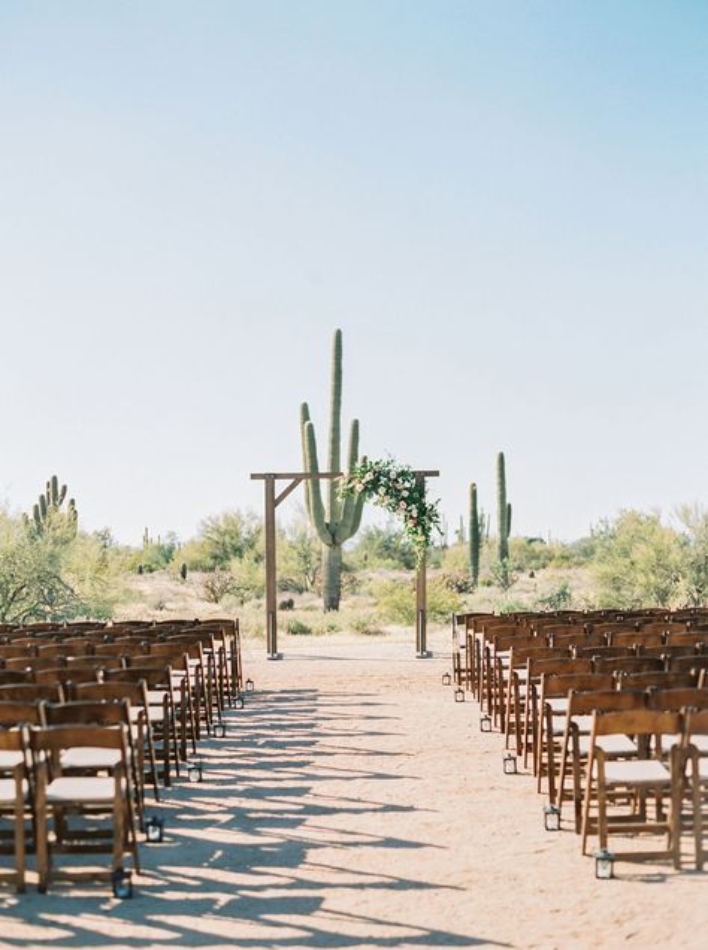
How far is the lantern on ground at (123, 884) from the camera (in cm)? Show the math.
Endpoints: (121, 868), (121, 900)
Actual span ~ 16.2 cm
Apparent span = 900 - 868 = 32 px
Focal length ~ 1290 px
Depth = focal length * actual span / apparent span = 1290 * 16.2 / 32 = 653.1 cm
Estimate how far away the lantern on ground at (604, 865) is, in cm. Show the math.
Endpoints: (604, 850), (604, 880)
Actual span ~ 16.0 cm
Apparent span = 880 - 850 = 30 px
Depth = focal length * actual span / apparent span = 1290 * 16.0 / 30 = 688.0 cm
